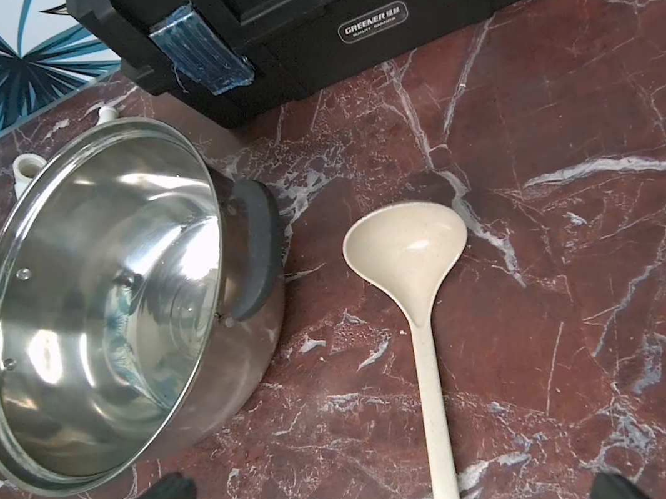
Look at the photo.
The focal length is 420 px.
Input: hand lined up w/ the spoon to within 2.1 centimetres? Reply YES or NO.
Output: NO
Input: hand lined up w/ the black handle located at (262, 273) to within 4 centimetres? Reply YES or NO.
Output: NO
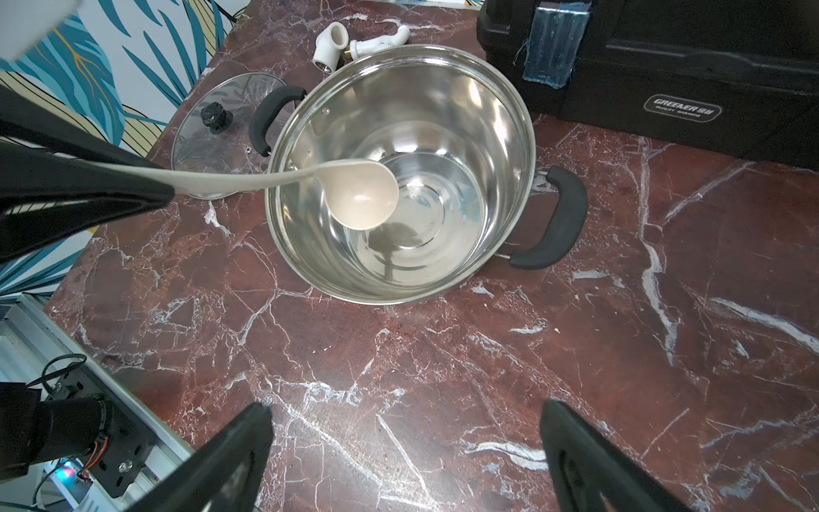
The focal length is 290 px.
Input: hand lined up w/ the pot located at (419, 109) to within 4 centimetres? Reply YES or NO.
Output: NO
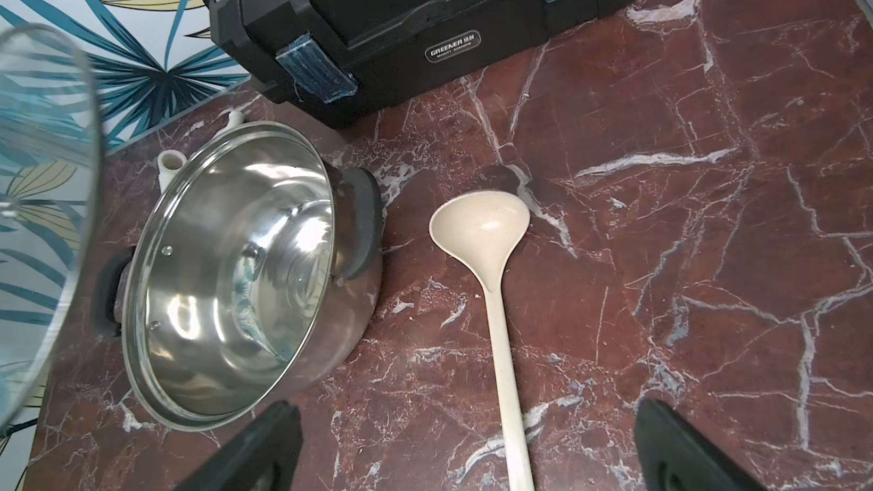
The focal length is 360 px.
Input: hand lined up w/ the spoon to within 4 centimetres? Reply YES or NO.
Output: NO
